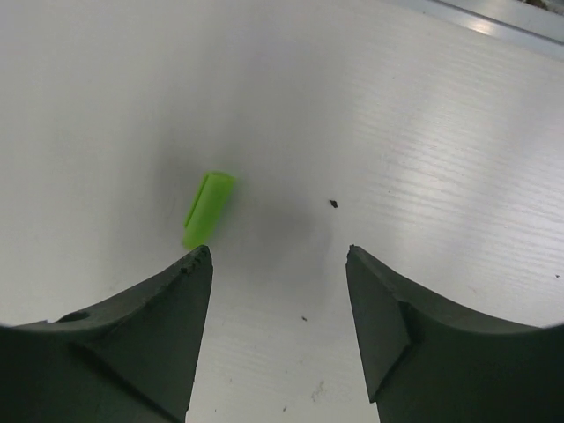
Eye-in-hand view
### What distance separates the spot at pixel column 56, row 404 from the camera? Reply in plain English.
The picture puts the spot at pixel column 56, row 404 at a depth of 0.053 m.

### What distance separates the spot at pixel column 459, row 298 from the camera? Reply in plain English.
The picture puts the spot at pixel column 459, row 298 at a depth of 0.178 m.

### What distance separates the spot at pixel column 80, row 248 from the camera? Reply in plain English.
The picture puts the spot at pixel column 80, row 248 at a depth of 0.179 m.

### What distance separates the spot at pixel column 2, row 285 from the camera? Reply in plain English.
The picture puts the spot at pixel column 2, row 285 at a depth of 0.188 m.

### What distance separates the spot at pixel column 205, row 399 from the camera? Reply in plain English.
The picture puts the spot at pixel column 205, row 399 at a depth of 0.206 m.

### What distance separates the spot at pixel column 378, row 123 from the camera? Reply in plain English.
The picture puts the spot at pixel column 378, row 123 at a depth of 0.154 m.

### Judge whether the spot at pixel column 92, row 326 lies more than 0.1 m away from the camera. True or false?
false

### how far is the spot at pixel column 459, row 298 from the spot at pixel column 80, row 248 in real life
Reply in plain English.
Taking depth into account, the spot at pixel column 80, row 248 and the spot at pixel column 459, row 298 are 0.201 m apart.

